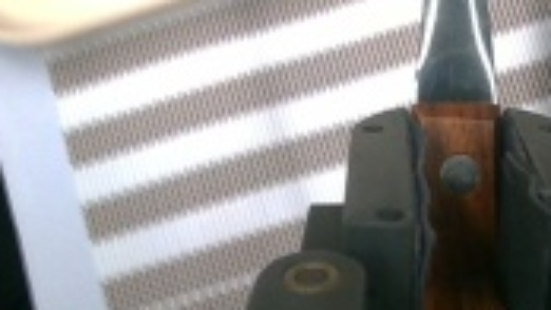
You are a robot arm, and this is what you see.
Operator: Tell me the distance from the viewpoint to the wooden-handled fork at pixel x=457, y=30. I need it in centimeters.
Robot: approx. 8.8 cm
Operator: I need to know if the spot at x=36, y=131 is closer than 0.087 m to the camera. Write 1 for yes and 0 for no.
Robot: 0
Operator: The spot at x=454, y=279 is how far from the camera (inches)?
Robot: approx. 3.4 in
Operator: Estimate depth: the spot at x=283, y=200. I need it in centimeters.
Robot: approx. 20.1 cm
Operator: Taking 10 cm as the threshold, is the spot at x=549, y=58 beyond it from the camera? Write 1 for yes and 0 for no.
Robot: 1
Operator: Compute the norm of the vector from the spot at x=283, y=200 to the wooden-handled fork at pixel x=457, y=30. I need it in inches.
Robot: approx. 4.7 in
